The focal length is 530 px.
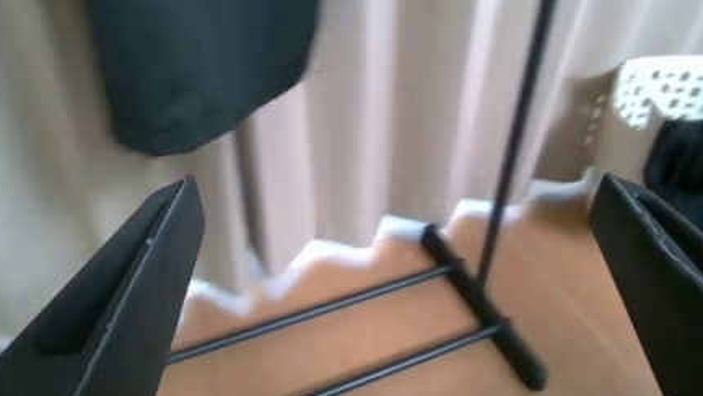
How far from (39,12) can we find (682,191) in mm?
988

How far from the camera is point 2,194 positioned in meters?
0.77

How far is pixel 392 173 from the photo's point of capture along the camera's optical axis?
1.10 metres

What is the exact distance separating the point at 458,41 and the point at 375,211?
0.36m

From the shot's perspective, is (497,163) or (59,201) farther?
(497,163)

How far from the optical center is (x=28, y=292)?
0.88 meters

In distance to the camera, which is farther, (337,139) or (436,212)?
(436,212)

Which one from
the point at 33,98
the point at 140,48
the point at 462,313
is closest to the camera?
the point at 140,48

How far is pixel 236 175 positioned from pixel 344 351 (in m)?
0.36

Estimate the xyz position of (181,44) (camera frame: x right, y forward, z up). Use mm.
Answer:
(-112, 356, 101)

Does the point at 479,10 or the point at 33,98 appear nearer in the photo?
the point at 33,98

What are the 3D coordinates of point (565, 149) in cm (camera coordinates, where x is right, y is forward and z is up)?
(48.8, 121.6, 11.2)

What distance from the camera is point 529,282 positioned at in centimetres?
106.9

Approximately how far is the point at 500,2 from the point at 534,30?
12.02 inches

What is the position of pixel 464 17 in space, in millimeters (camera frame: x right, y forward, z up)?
(178, 850, 286)

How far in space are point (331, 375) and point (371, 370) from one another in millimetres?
70

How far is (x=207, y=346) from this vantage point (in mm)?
931

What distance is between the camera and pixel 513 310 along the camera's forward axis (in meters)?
1.02

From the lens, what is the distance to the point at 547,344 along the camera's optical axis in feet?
3.14

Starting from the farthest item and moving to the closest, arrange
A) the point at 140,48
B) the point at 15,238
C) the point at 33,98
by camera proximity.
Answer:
1. the point at 15,238
2. the point at 33,98
3. the point at 140,48

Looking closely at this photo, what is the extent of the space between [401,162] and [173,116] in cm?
74.2

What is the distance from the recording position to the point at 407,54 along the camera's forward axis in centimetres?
93.6

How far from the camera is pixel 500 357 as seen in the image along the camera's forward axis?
929 millimetres
